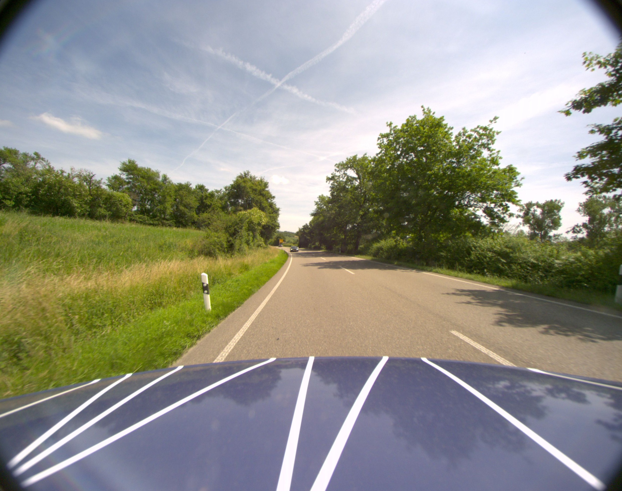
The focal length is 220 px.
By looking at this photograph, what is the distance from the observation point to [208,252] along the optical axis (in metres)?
16.2

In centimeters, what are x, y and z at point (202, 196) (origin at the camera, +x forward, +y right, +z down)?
(4805, -2411, -1120)

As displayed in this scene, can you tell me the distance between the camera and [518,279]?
9.22 m

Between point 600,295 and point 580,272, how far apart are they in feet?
3.25

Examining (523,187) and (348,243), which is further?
(348,243)

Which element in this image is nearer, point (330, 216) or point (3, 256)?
point (3, 256)

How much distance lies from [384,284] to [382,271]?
175 inches

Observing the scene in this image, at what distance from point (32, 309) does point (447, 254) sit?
17615 mm

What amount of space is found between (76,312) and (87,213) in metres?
31.3

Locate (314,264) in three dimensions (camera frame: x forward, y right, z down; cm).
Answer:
(1859, 23, 142)

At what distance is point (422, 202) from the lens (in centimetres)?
1392

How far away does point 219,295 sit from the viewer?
7.03 metres

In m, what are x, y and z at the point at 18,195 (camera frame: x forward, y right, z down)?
(18.78, -25.24, -4.55)

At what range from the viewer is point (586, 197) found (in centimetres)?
815

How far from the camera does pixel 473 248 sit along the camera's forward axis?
1248 cm

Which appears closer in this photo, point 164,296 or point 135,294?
point 135,294

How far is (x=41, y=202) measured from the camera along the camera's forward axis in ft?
70.8

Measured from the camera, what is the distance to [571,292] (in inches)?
295

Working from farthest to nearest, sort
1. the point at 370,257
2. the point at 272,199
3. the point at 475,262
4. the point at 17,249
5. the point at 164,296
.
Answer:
the point at 272,199 → the point at 370,257 → the point at 475,262 → the point at 17,249 → the point at 164,296

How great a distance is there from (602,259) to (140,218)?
149ft

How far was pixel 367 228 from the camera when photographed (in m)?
29.2

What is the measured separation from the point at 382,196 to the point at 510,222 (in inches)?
335

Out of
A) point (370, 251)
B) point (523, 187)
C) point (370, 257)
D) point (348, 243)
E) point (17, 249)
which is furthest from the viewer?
point (348, 243)
